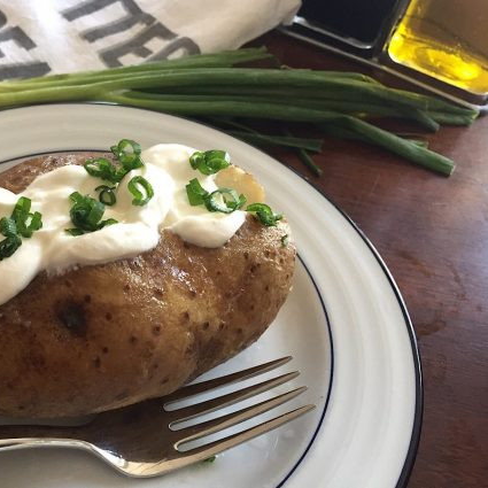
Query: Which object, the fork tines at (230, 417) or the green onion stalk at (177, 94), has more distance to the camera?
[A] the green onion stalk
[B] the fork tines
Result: A
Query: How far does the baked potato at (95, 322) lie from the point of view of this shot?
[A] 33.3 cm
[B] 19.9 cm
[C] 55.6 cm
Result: A
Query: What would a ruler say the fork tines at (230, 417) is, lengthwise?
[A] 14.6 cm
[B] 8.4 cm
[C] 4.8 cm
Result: C
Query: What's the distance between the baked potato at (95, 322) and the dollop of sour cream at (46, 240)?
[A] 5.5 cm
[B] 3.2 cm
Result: B
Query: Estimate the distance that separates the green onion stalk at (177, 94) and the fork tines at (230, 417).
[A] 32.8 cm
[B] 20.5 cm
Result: B
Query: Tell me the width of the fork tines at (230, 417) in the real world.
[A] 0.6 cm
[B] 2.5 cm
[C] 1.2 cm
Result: B
